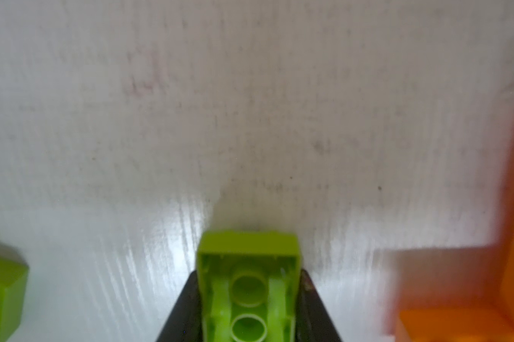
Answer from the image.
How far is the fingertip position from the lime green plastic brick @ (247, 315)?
0.013 m
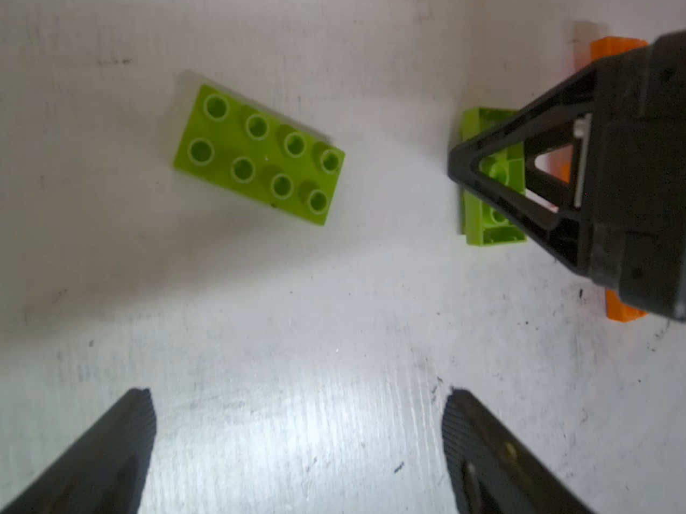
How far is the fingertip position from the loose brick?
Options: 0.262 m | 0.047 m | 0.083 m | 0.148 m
0.083 m
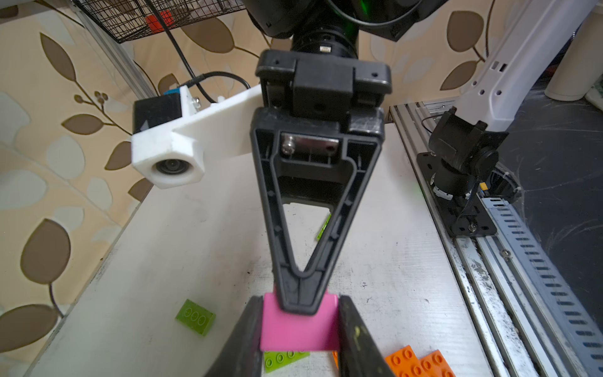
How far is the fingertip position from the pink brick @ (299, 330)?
0.013 m
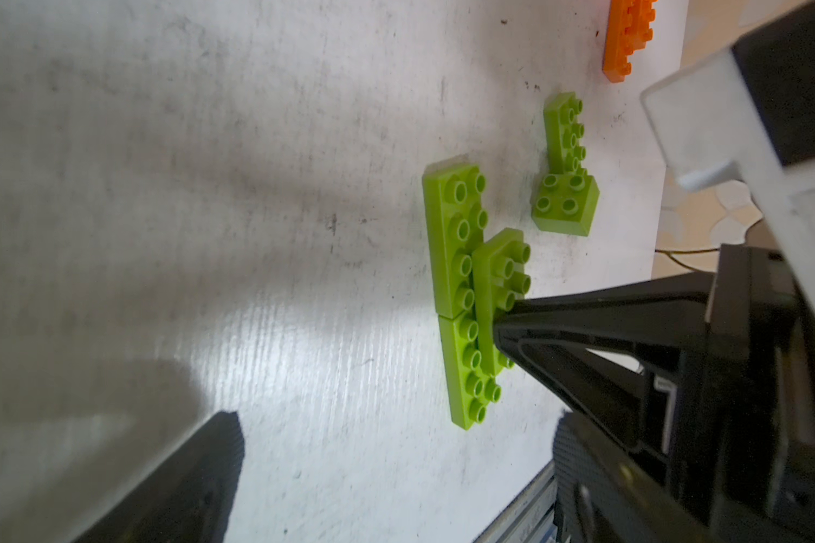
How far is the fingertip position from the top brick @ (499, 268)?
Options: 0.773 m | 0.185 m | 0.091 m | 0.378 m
0.091 m
